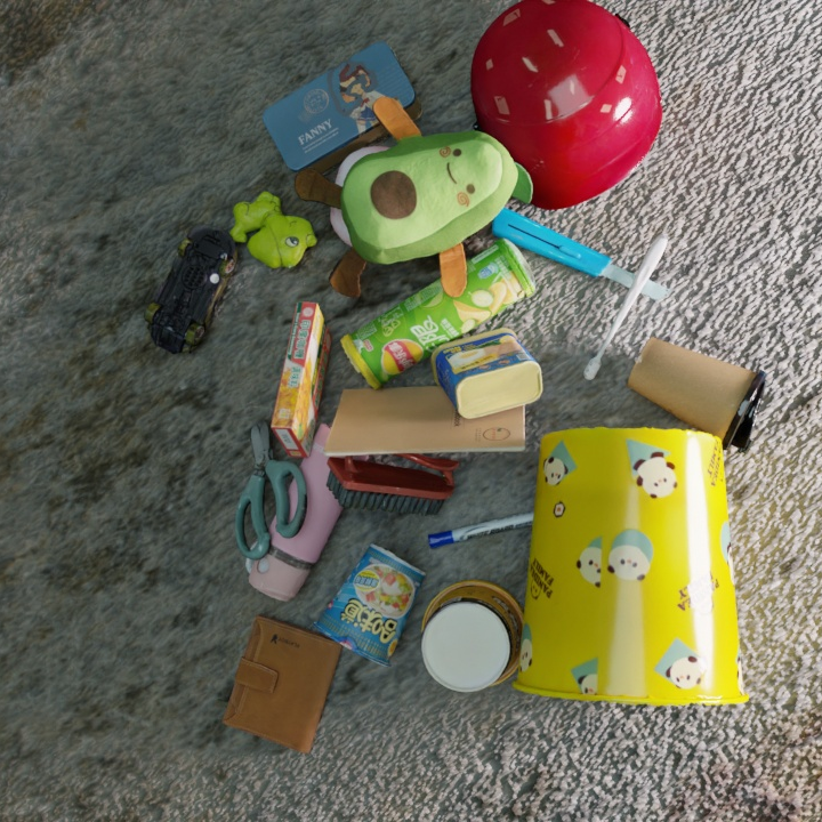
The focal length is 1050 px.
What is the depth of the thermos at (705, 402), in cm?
111.7
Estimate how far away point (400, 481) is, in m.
1.11
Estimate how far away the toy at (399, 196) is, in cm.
112.2
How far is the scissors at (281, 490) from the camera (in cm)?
117.1
